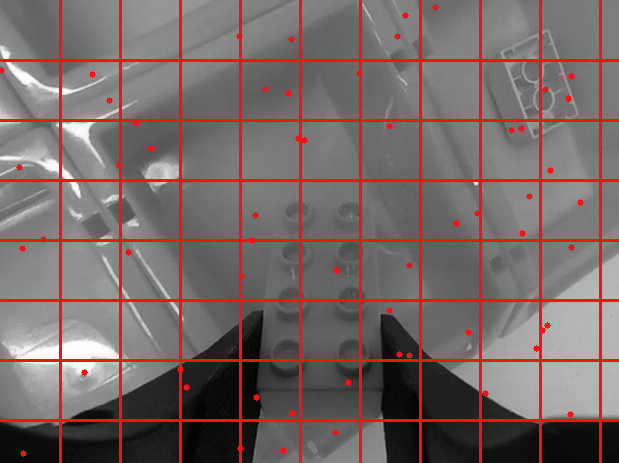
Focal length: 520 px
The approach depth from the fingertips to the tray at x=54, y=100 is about six centimetres.
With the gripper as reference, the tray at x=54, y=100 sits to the left.
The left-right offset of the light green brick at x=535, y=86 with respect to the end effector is ten centimetres to the right.
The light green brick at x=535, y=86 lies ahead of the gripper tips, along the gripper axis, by sixteen centimetres.
